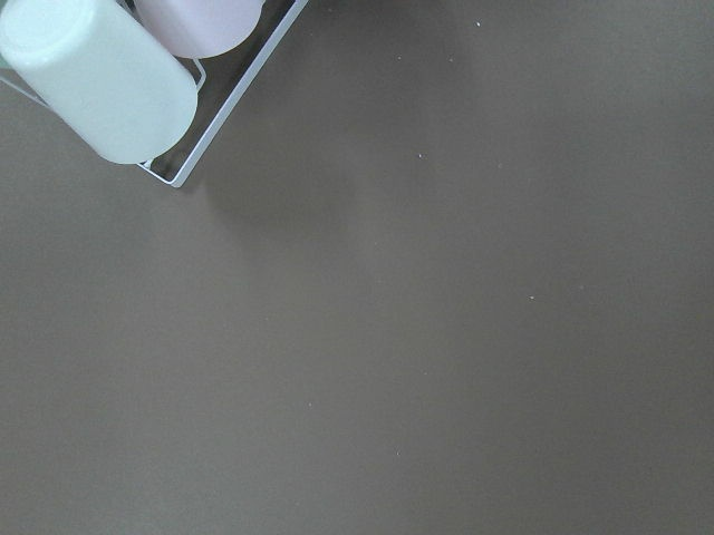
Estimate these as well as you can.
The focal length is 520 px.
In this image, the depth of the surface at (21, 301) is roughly 40.1 centimeters.
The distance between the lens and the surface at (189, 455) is 38.6 centimeters.
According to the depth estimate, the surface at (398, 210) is 38.7 centimeters from the camera.
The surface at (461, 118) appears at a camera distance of 38.8 centimeters.
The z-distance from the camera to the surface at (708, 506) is 36.3 centimeters.
